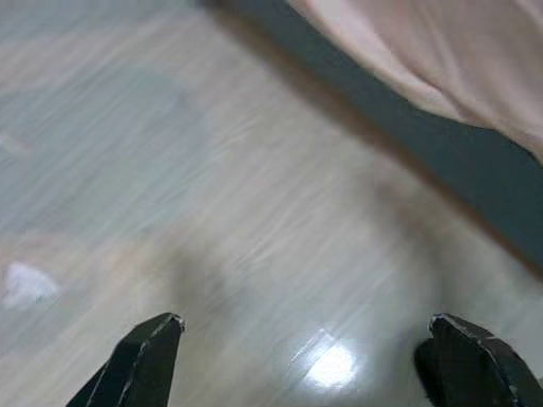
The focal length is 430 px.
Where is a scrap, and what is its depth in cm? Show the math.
Location: (27, 283)
Endpoints: (28, 306), (34, 267)
Span in pixels = √((34 − 28)² + (306 − 267)²) = 39 px
Real span ≈ 6.6 cm
Distance = focal length × real span / span in pixels = 430 × 6.6 / 39 = 72.8 cm
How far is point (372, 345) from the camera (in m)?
0.637
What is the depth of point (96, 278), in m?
0.701
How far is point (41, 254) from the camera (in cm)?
71.9
